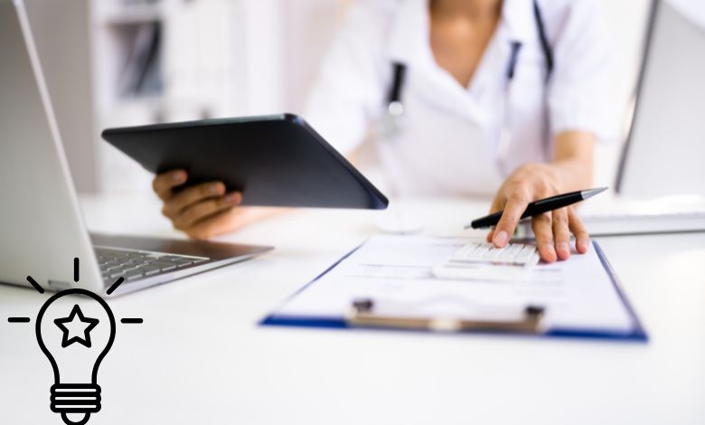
Give an estimate of the overall length of the black pen located at (540, 207). 12.2 cm
I'd like the real length of the black tablet, please. 25.1 cm
How wide is the black pen located at (540, 207), for grasping purposes? 1.1 cm
I need the length of the clipboard metal clip located at (444, 324). 11.2 cm
How long would a straight line from the blue clipboard located at (549, 333) to the clipboard metal clip located at (444, 324) be? 5.8 cm
Range to the blue clipboard? 39.6 cm
Please tell me whether the black pen located at (540, 207) or the clipboard metal clip located at (444, 324) is farther from the camera. the black pen
